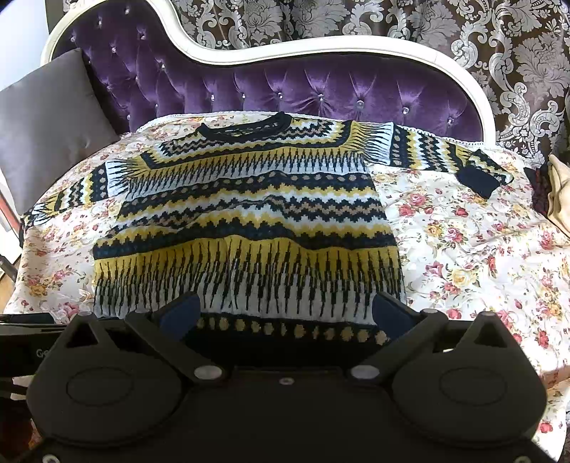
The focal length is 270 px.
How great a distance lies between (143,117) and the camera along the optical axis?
2.130 feet

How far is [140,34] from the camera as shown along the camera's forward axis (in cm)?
49.7

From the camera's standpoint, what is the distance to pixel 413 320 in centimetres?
8.6

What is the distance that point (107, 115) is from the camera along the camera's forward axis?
59.6 cm

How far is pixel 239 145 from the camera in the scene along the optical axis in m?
0.454

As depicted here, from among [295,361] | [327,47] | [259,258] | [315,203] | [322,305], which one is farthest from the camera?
[327,47]

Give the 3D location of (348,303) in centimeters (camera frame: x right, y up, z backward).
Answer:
(5.4, -6.2, -22.4)

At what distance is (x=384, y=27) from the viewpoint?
1.322 ft

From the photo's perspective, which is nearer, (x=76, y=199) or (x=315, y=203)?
(x=315, y=203)

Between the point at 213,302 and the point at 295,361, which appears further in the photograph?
the point at 213,302

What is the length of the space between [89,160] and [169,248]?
473 mm

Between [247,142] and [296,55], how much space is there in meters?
0.254

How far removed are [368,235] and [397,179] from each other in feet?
0.471

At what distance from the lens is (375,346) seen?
0.196 metres

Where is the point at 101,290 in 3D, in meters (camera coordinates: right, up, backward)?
(-0.223, -0.068, -0.252)

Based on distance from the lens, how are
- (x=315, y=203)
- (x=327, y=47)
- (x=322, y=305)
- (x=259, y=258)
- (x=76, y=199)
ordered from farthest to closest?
(x=327, y=47)
(x=76, y=199)
(x=315, y=203)
(x=259, y=258)
(x=322, y=305)

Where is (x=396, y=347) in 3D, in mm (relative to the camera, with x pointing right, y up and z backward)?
(30, -32, -64)

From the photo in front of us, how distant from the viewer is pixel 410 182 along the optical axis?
0.358m

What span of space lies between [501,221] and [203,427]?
1.339ft

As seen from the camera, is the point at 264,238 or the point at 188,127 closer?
the point at 264,238

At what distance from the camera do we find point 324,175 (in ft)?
1.180

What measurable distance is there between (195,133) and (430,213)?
474 millimetres

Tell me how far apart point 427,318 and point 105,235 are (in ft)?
1.323
